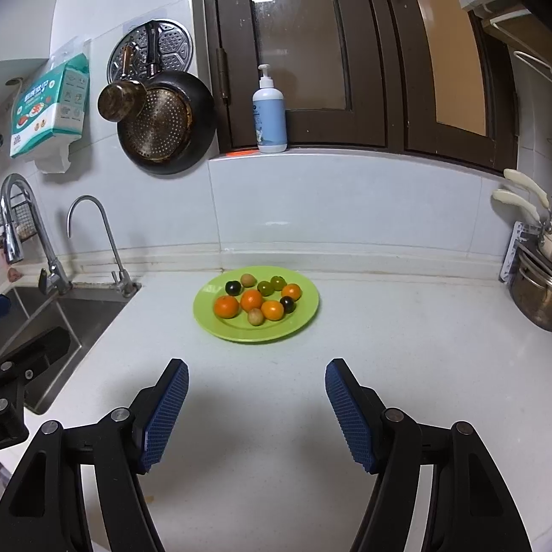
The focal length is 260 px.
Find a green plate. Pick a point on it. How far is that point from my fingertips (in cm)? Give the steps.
Where the fingertips would meet: pixel (258, 364), depth ≈ 12.9 cm
Green plate: pixel (235, 328), depth ≈ 40.5 cm
Ahead = object depth - fingertip depth = 40.5 - 12.9 = 27.6 cm
Right of the fingertips ≈ -3.4 cm
Down from the fingertips ≈ 2.1 cm
Straight-line distance = √(ahead² + right² + down²) = √(27.6² + (-3.4)² + 2.1²) = 27.9 cm
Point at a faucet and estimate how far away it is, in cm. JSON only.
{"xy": [56, 278], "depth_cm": 58.3}
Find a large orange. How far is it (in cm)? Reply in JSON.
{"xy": [252, 299], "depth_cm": 42.5}
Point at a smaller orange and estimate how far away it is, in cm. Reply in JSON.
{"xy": [273, 311], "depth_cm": 41.0}
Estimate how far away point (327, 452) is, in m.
0.237
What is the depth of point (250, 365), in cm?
35.5
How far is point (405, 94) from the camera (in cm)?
36.1
